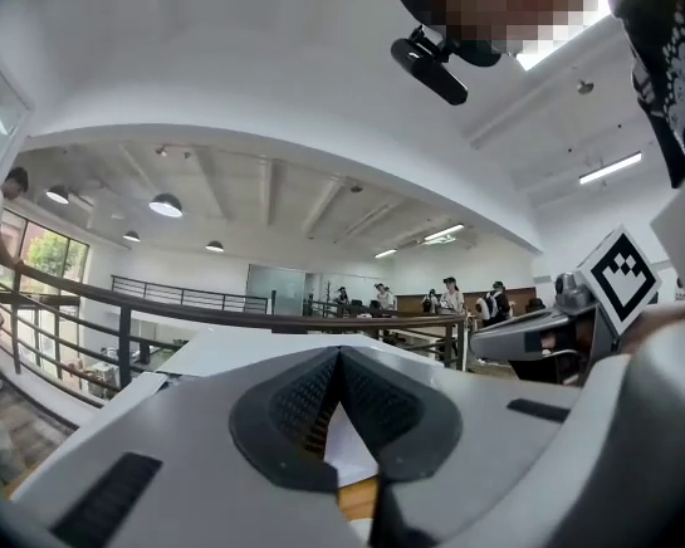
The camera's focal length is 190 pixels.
What's the range from the camera to the surface at x=239, y=339?
0.36m.
I'm wondering how far the surface at x=494, y=202 is from the surface at x=239, y=339.
3.20m.
Determine the distance from the surface at x=399, y=172 to the surface at x=376, y=112.
0.72m.
How do the surface at x=230, y=230 and the surface at x=399, y=172 compare, which is closer to the camera?
The surface at x=399, y=172.
Taking depth into account, what's the distance between the surface at x=446, y=236 and the surface at x=230, y=230?
5.73m.
I want to know how far the surface at x=218, y=223 is from the camera.
4.57m.
Depth to the surface at x=376, y=112, please.
1.46m.
How far does the surface at x=494, y=202 lie from the point of view of this shot?
2.17m.
